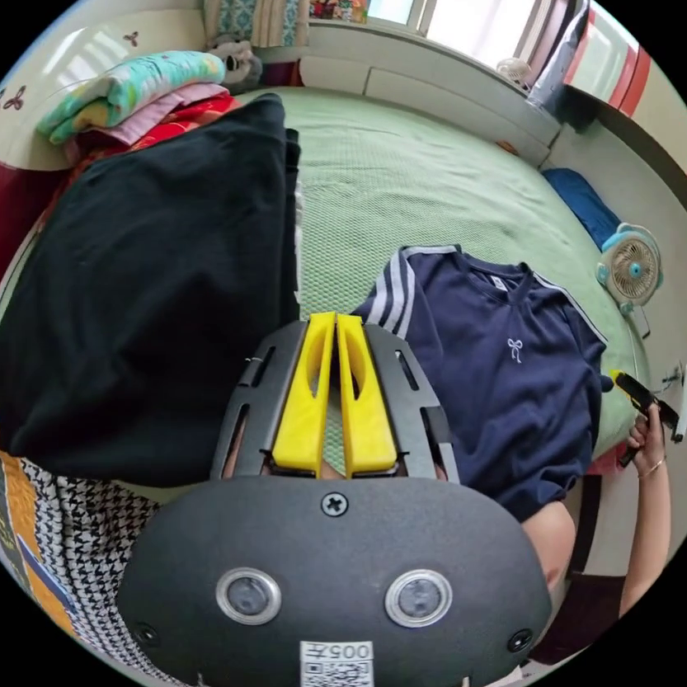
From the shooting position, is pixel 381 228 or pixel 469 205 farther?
pixel 469 205

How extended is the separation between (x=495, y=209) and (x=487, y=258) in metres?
0.274

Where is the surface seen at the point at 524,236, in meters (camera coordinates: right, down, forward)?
(0.535, -0.306, 0.514)

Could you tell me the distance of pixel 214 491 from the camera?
49 mm

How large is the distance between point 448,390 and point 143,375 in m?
0.348

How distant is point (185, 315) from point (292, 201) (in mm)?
162

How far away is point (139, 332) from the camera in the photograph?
0.128 metres

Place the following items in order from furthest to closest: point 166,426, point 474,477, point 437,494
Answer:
point 474,477 > point 166,426 > point 437,494

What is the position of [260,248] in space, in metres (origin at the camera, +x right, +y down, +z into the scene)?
(-0.070, -0.079, 0.177)

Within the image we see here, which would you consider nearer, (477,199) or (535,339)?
(535,339)

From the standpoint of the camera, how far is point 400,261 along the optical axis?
1.174 ft

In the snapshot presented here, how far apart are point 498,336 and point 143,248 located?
19.77 inches

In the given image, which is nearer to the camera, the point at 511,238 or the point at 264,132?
the point at 264,132

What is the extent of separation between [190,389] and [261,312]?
0.080 m

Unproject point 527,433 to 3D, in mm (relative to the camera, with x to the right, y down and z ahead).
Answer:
(308, 155, 301)

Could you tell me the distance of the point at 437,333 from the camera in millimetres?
339

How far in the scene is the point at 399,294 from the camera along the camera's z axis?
32.5 centimetres

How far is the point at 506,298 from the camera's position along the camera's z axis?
38.9 centimetres

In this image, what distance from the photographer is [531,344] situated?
36.0cm

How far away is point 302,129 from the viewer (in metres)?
0.560

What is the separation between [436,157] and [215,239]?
0.882 m

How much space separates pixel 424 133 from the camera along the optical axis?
77.1cm

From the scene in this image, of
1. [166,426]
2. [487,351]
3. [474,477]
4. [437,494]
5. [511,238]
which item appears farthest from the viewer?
[511,238]
